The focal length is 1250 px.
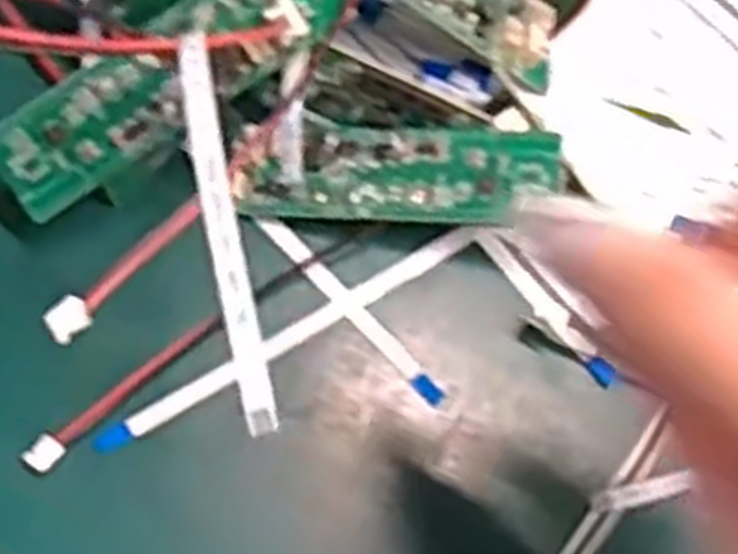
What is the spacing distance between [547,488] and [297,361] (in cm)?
6.2

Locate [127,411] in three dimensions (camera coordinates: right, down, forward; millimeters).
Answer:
(-54, 30, 277)

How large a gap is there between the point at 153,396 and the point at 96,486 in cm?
2.4

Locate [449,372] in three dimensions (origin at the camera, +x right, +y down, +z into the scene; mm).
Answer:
(18, 22, 288)

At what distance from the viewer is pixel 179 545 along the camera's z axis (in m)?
0.272

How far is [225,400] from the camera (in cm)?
28.2

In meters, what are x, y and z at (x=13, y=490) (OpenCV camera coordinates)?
(-0.077, 0.046, 0.265)

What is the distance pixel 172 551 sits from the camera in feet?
0.891

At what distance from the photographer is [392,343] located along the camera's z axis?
289mm

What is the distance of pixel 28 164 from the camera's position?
0.269 m

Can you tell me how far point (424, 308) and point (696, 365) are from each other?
0.127 meters

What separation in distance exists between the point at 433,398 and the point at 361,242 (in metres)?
0.040

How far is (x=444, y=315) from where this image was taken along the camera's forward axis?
0.957 ft

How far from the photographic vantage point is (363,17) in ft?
1.004

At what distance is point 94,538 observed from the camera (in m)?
0.268

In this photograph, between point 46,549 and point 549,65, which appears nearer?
point 46,549

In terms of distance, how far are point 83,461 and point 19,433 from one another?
15 mm

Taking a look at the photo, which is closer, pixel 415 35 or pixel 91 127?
pixel 91 127

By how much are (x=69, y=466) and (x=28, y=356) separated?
26 mm

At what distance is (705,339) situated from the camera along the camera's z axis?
0.168 m
